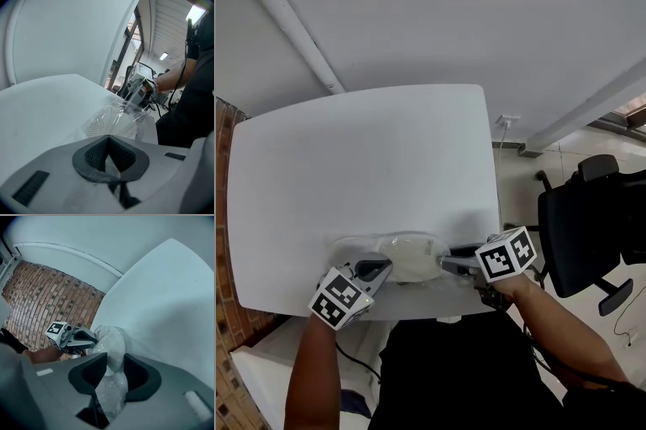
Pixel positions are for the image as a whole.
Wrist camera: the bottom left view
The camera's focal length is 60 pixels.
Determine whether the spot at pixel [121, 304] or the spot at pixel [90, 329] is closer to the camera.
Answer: the spot at pixel [121, 304]
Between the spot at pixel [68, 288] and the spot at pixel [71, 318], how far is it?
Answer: 14.8 inches
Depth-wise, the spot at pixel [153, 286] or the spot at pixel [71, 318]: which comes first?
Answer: the spot at pixel [153, 286]
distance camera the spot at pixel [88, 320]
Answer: 31.0 inches
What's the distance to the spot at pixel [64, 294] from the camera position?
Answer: 26.9 inches
